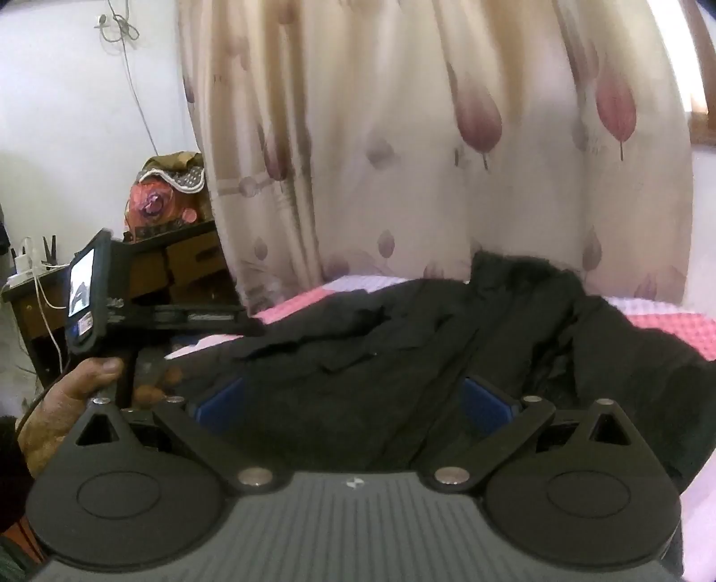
**Question:** Does the spot at pixel column 80, row 209 lie beyond 300 centimetres of the camera? Return a boolean.
**Answer:** false

**Question:** Estimate the real-world distance between the spot at pixel column 216, row 348 and the flowered cream curtain at column 448, row 157. Reply in plain English.
**Answer:** It comes to 58.3 centimetres.

**Question:** which one is more distant the wooden desk at column 147, row 268 or the spot at pixel column 390, row 302
Reply in plain English.
**Answer:** My answer is the wooden desk at column 147, row 268.

